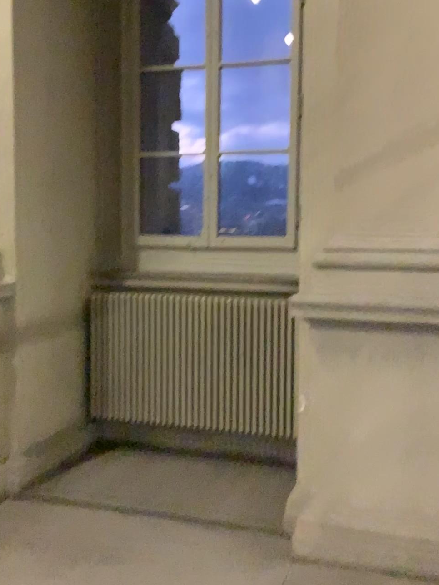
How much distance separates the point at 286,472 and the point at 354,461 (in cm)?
117

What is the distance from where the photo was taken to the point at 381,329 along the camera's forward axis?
3.54 metres

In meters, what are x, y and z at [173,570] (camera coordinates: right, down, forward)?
(-0.23, 1.36, 3.59)

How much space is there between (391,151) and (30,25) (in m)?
2.46

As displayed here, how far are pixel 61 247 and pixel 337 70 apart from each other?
2268 mm

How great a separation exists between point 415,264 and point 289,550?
1582 millimetres

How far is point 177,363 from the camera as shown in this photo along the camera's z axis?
497cm

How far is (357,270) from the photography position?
356cm

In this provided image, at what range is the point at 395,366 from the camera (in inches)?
139

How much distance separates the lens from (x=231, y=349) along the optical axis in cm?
485

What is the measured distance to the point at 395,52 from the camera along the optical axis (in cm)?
348

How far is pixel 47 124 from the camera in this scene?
15.4ft

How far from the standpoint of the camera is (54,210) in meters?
4.82

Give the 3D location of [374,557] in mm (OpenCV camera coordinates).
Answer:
(750, 1281, 3596)

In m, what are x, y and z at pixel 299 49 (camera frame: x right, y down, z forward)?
(0.42, -1.28, 3.81)

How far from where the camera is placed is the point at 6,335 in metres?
4.45

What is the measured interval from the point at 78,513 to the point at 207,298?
1.58 metres

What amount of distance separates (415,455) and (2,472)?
243cm
